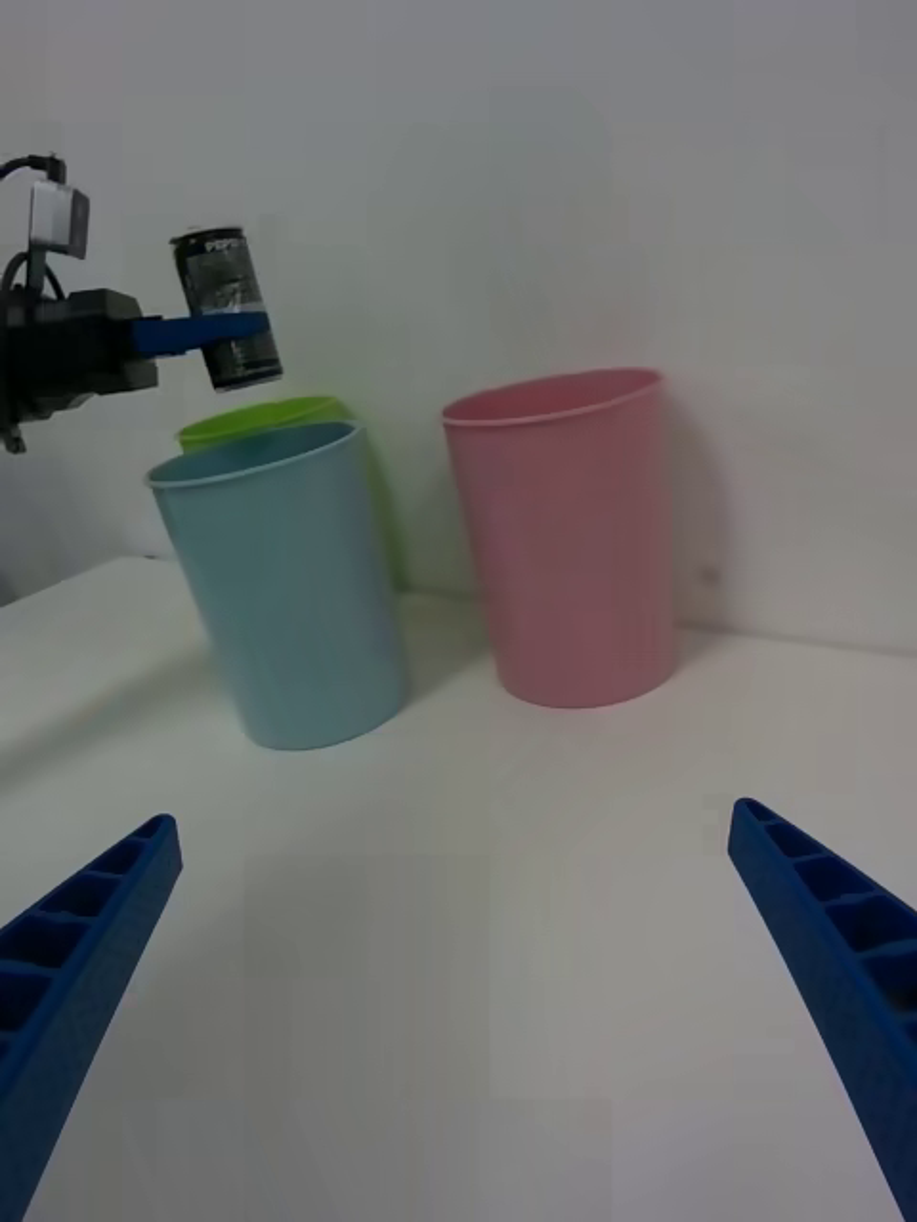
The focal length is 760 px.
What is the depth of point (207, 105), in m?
0.647
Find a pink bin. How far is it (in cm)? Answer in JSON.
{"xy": [564, 510], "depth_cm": 46.6}
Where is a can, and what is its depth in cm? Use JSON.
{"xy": [209, 270], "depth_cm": 46.7}
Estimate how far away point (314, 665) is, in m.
0.545
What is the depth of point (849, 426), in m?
0.468
